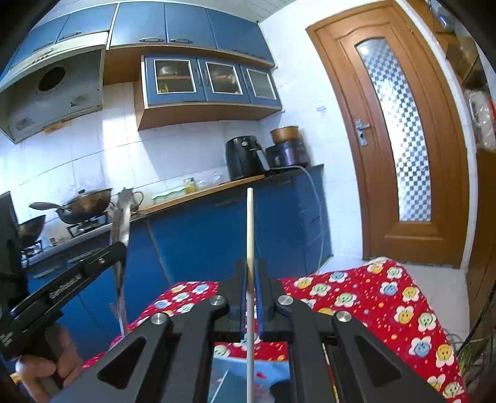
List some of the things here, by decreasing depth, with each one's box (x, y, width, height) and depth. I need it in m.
copper-colored pot: [270, 126, 30, 18]; 1.270 m
black air fryer: [226, 136, 43, 45]; 1.147 m

